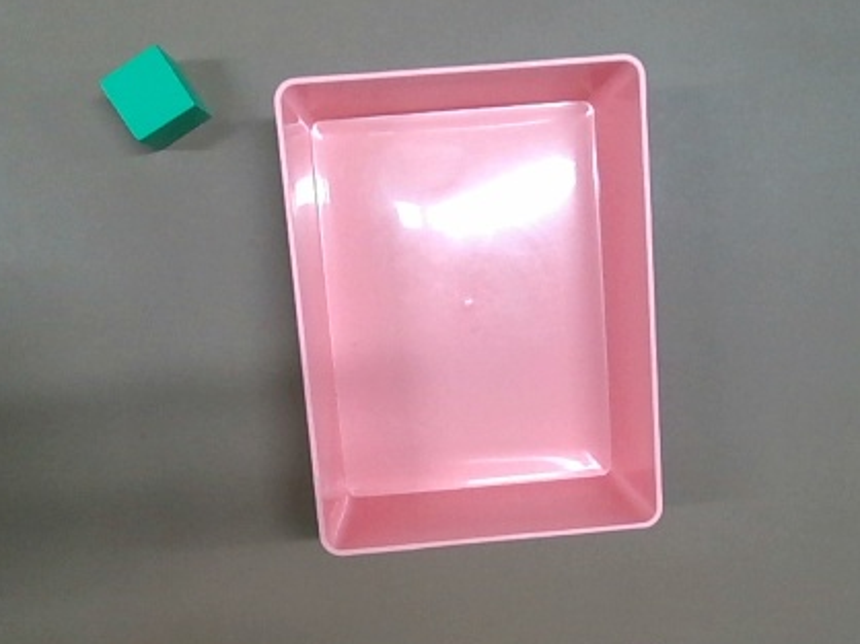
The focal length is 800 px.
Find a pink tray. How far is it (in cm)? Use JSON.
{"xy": [470, 204], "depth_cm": 61.7}
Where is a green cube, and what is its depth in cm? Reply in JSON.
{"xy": [151, 91], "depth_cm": 55.4}
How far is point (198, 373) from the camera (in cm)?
62.9
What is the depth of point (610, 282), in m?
0.615
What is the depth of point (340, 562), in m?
0.659
